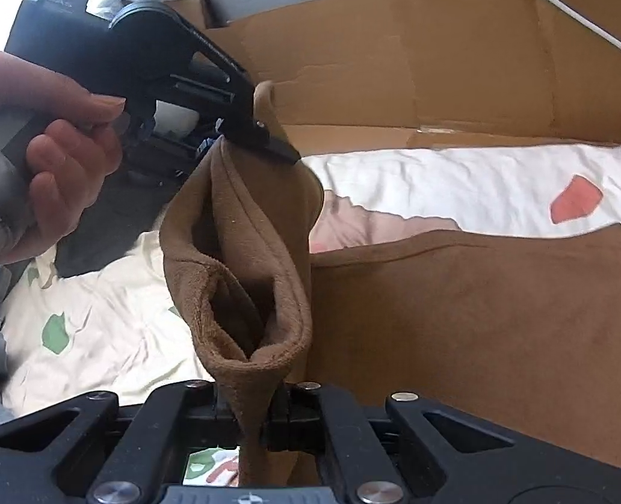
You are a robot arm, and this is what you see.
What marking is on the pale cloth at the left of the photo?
Green patches

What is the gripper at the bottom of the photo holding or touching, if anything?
It is holding a piece of soft brown fabric between its jaws.

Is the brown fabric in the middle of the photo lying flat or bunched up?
It is bunched up into folds and lifted upright.

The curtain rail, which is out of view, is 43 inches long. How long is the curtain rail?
The curtain rail is 43 inches long.

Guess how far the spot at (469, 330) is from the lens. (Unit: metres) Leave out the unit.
0.345

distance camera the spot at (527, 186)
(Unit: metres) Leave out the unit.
0.467

